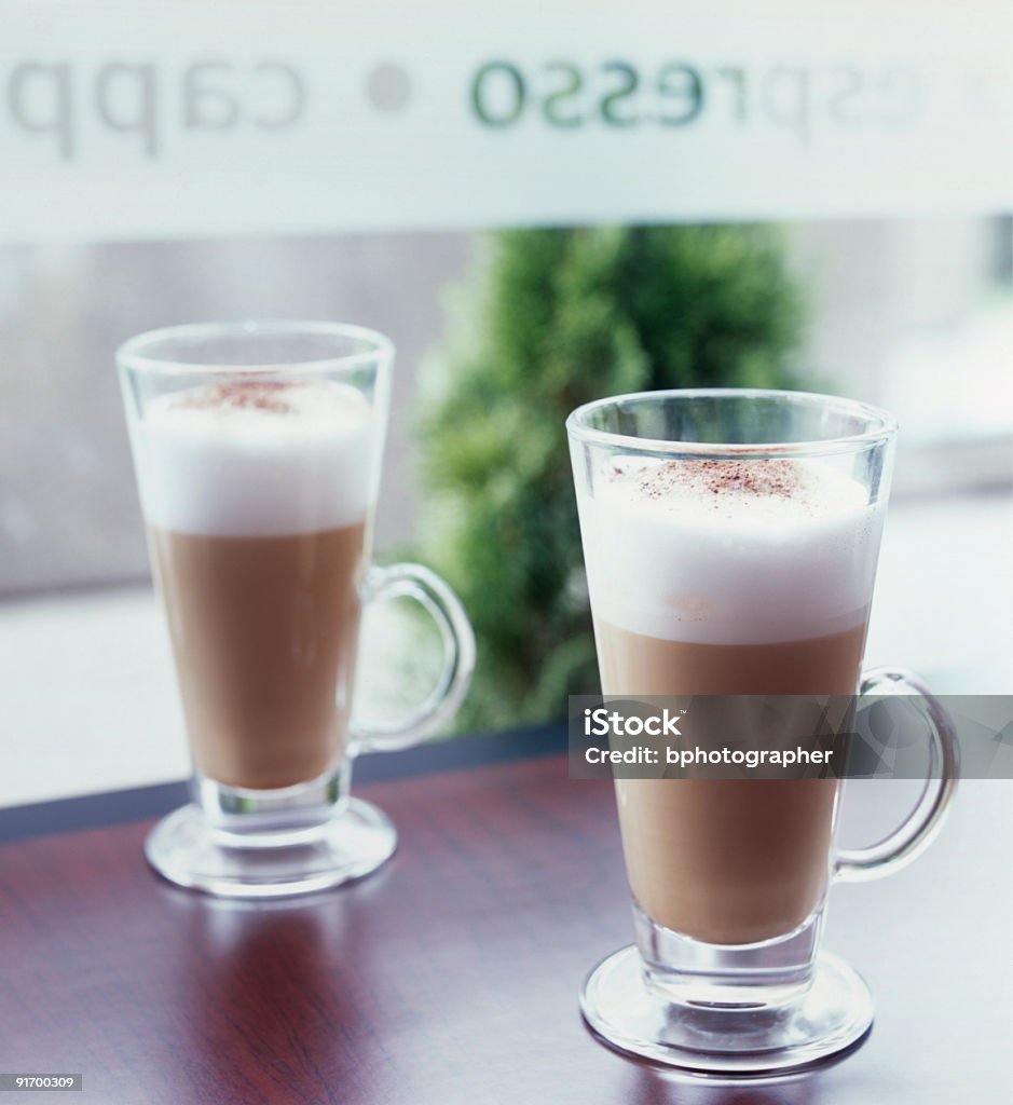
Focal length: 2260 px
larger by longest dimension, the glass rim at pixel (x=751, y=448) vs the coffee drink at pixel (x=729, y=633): the coffee drink
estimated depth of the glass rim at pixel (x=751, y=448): 49.1 cm
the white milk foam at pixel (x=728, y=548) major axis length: 6.5 cm
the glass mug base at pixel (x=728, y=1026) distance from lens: 52.8 cm
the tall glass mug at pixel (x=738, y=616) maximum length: 15.7 cm
